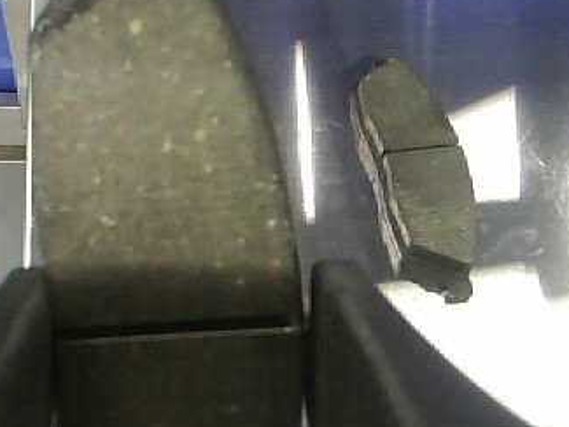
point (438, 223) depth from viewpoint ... 13.6 in
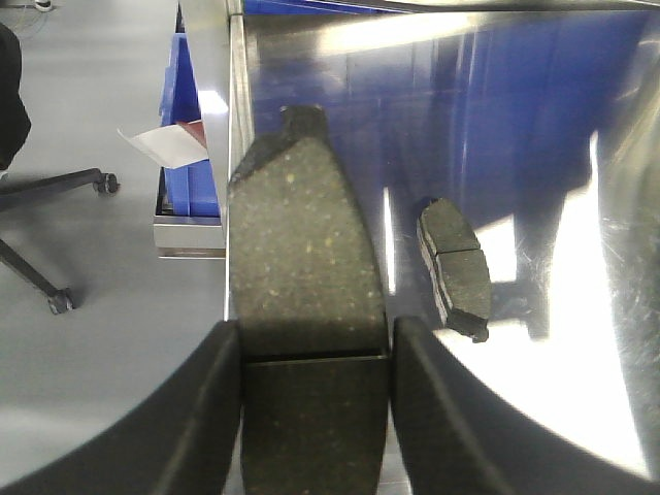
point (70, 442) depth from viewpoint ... 42.8 in
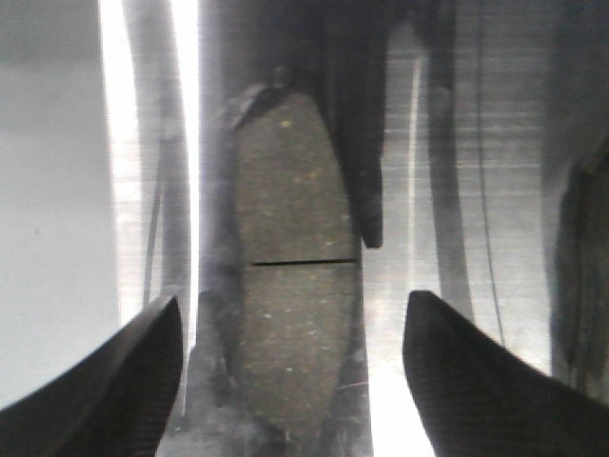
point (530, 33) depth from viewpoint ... 5.5 in
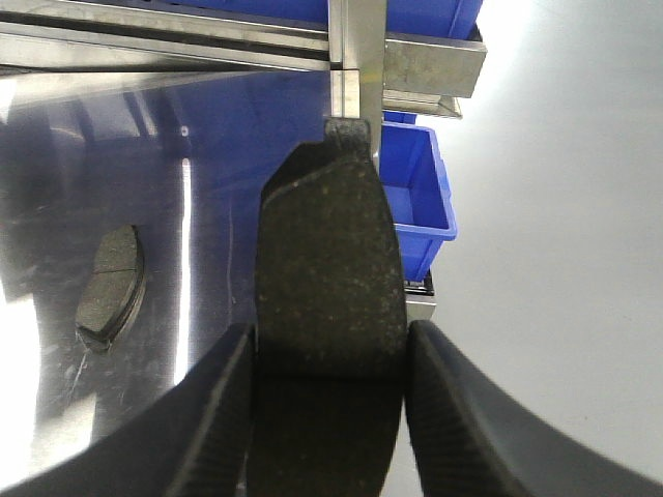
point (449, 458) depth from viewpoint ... 3.4 in
